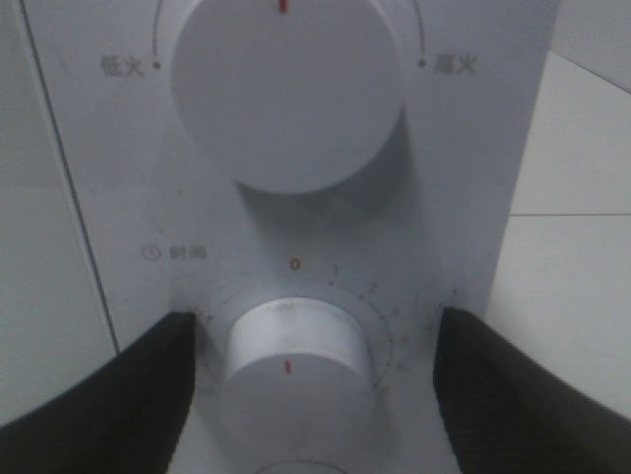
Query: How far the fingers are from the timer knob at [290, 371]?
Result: 15 mm
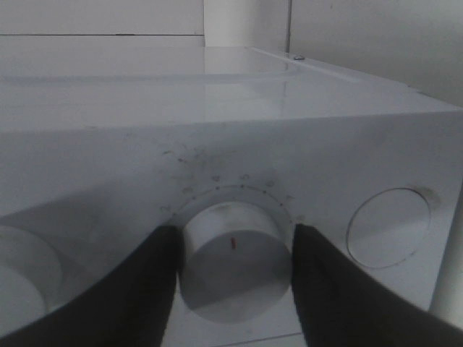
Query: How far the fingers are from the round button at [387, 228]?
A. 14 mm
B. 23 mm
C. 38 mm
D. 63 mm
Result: D
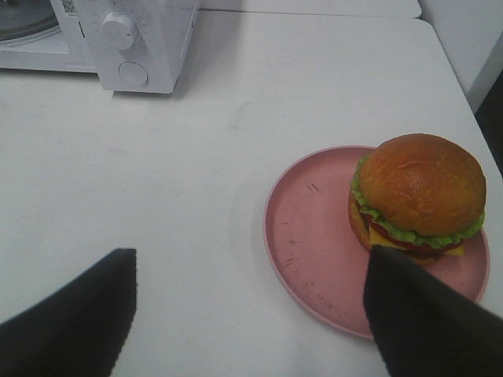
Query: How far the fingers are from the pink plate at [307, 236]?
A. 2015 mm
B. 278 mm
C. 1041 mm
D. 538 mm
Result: B
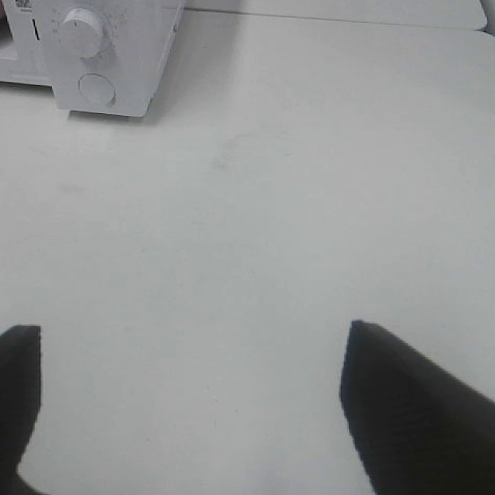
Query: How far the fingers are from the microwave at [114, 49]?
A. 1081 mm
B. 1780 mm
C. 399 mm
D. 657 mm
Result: C
